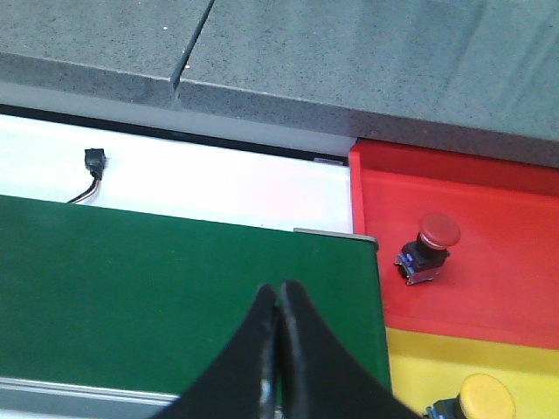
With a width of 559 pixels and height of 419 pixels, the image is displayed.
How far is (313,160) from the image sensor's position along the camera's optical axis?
56.1 centimetres

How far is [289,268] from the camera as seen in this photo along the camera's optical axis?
1.179ft

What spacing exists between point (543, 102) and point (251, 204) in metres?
0.385

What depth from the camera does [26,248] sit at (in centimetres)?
34.2

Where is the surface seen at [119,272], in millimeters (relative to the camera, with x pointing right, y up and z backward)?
(-123, -57, -338)

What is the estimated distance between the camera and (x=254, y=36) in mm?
564

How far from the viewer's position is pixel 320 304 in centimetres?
34.1

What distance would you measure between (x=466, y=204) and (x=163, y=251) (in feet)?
1.231

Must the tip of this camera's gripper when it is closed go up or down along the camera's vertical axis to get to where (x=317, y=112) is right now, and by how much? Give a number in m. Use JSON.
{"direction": "up", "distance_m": 0.131}

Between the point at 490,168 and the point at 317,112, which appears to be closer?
the point at 317,112

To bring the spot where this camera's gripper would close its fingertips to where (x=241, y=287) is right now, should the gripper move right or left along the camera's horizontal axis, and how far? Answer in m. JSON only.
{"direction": "left", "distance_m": 0.031}

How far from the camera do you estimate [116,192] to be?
48.1 cm

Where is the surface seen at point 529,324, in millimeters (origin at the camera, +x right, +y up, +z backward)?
(249, -123, -428)

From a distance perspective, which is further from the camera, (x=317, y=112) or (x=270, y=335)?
(x=317, y=112)

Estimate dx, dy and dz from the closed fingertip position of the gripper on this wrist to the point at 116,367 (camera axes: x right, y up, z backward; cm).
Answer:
(-11.1, -8.1, -17.5)

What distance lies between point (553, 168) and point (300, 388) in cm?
56.7

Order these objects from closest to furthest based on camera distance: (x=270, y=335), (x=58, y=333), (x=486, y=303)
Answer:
(x=270, y=335) → (x=58, y=333) → (x=486, y=303)

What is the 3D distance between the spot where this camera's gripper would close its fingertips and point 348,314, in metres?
0.235

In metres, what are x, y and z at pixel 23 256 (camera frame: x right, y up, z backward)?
(-0.197, -0.044, -0.337)

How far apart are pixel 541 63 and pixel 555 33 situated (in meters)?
0.129

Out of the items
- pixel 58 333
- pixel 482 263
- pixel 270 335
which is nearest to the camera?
pixel 270 335

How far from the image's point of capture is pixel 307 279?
1.164 ft

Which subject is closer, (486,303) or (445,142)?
(486,303)

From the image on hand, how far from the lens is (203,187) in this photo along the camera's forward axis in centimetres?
50.4

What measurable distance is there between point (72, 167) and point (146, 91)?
0.403 ft

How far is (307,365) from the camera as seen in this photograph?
0.075 metres

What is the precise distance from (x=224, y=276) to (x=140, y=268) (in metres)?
0.066
